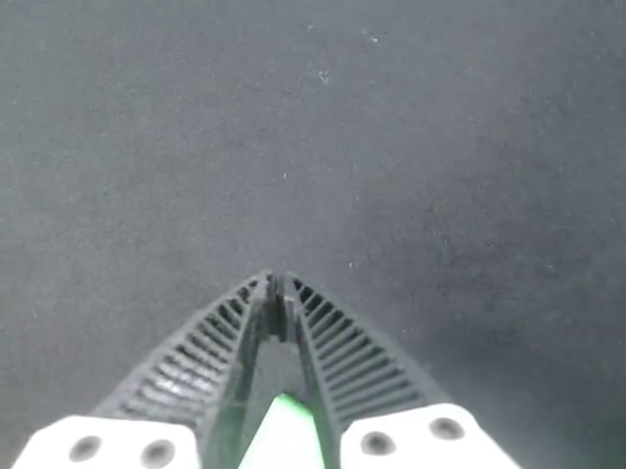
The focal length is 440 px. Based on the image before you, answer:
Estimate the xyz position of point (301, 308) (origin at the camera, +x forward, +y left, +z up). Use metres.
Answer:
(0.115, 0.002, -0.021)

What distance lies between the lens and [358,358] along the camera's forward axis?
9.5 centimetres

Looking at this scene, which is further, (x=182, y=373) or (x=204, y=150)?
(x=204, y=150)

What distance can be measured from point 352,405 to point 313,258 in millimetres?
96

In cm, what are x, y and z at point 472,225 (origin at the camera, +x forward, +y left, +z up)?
(16.6, -6.2, 0.1)

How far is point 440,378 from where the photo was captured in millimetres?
156

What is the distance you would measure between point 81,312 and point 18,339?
0.03 meters

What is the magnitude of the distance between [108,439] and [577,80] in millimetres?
191

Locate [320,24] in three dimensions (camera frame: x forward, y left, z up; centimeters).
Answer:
(20.5, -0.6, 9.3)

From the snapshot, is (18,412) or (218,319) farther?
(18,412)

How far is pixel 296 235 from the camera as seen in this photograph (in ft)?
0.60

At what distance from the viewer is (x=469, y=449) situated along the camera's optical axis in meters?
0.07

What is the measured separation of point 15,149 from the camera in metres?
0.23

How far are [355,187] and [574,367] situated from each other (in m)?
0.10

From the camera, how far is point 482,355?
15.5cm

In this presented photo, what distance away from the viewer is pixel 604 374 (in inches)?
5.69

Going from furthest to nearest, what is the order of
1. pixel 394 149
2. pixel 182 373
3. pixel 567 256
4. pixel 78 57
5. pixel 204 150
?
pixel 78 57
pixel 204 150
pixel 394 149
pixel 567 256
pixel 182 373

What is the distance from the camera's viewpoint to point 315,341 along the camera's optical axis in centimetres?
10.2

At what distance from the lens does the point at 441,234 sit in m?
0.17

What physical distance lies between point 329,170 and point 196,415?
0.12 m

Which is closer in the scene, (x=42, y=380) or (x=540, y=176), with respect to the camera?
(x=540, y=176)

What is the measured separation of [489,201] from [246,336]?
109 millimetres

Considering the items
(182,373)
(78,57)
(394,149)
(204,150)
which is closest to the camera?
(182,373)
